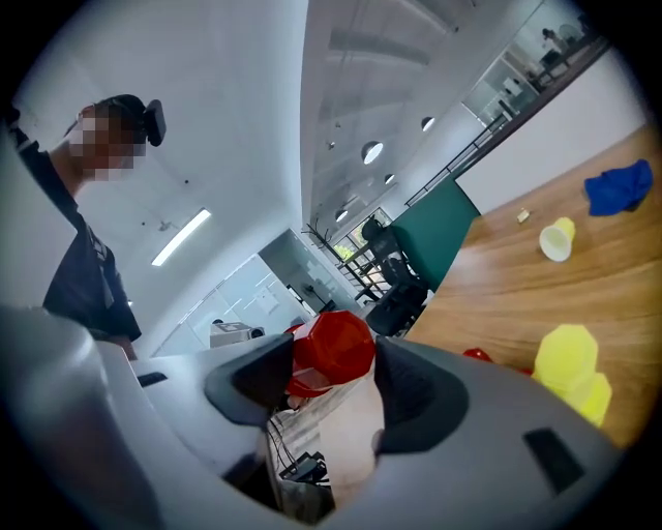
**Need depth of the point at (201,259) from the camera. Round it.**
Seen from the camera, the point at (201,259) lies at a depth of 269 cm.

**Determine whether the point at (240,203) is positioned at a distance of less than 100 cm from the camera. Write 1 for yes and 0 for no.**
0

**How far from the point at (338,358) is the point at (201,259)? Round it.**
The point at (201,259) and the point at (338,358) sit about 379 cm from each other.

